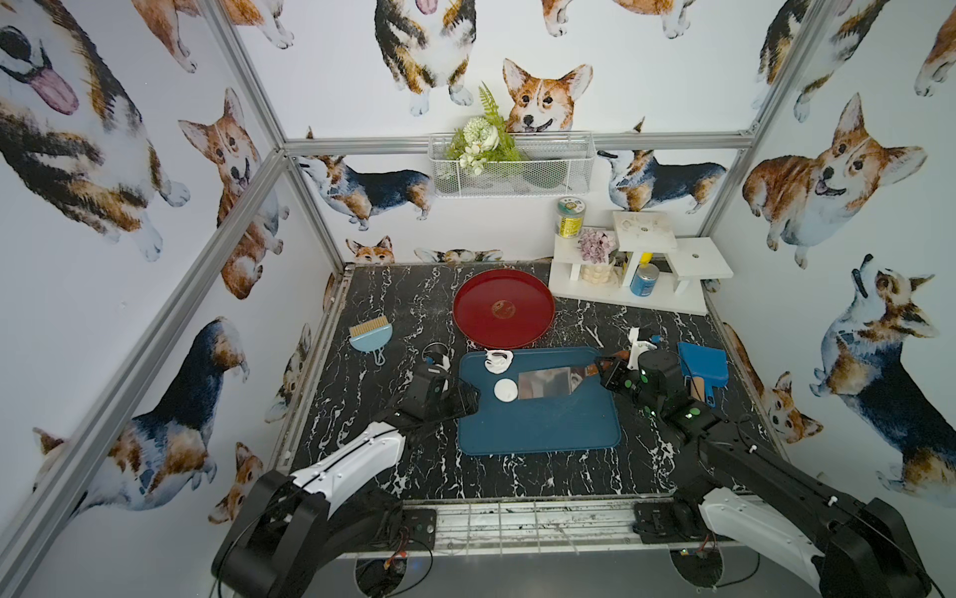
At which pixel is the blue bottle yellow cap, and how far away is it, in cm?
(644, 279), 108.0 cm
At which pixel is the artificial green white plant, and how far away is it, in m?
(481, 139), 0.807 m
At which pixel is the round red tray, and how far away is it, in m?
(503, 308), 1.119 m
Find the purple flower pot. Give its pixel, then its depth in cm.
(598, 248), 96.7 cm
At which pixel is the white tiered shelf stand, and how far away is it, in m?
(642, 262), 1.089 m
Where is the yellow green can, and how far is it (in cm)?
(570, 212), 102.5 cm
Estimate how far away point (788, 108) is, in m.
0.859
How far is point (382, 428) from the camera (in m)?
0.603
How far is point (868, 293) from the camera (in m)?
0.690
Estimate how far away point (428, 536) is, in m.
0.747
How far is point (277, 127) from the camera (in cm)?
89.2
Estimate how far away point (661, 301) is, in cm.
113.4
